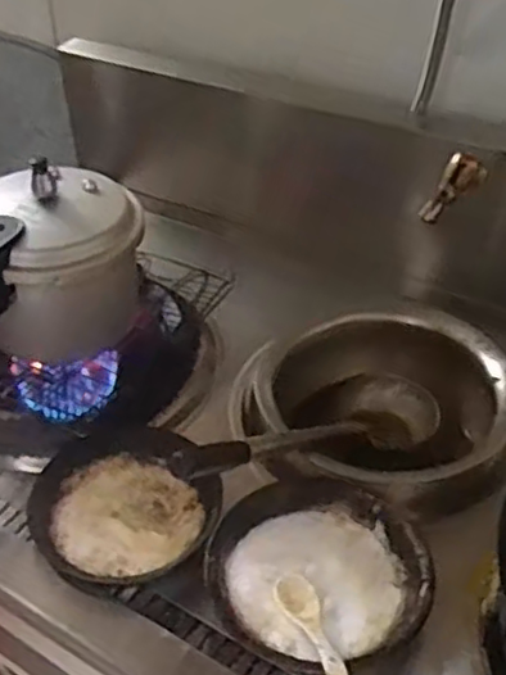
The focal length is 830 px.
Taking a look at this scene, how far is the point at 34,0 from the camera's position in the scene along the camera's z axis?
4.250 ft

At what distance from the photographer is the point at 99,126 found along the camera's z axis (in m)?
1.472

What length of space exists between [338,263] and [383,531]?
0.822 meters

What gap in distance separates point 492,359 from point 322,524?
28.3 cm

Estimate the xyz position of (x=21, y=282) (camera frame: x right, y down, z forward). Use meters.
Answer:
(-0.238, -0.054, 0.831)

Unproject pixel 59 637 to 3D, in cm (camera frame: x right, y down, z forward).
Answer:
(-33.5, 52.1, 137.7)

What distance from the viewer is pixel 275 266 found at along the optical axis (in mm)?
1519

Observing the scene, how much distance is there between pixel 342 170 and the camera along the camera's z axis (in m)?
1.500

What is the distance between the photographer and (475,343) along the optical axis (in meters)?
0.943

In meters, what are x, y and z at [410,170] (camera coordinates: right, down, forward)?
(0.265, -0.283, 1.477)

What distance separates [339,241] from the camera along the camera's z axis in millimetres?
1521

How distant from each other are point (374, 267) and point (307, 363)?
1.965 feet

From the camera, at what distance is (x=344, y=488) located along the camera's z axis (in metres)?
0.798

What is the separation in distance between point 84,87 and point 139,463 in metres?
0.797

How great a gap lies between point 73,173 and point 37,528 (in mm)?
385

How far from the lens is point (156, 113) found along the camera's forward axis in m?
1.508

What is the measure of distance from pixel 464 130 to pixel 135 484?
1.726ft

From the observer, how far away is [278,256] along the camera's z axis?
59.52 inches
